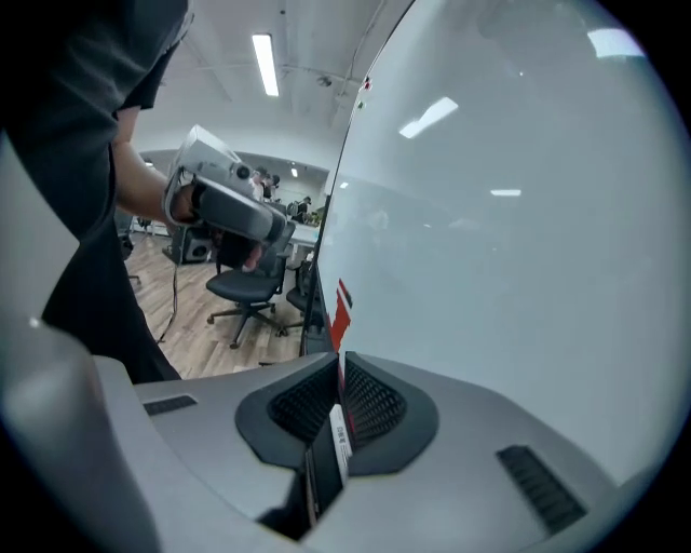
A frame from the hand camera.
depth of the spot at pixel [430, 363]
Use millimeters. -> ~90 millimeters
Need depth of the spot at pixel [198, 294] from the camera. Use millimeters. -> ~1437 millimeters
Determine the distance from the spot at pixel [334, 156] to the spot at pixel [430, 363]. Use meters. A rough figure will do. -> ~3.93 meters
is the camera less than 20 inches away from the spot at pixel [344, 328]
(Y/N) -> Y
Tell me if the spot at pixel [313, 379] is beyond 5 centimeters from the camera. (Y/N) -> Y
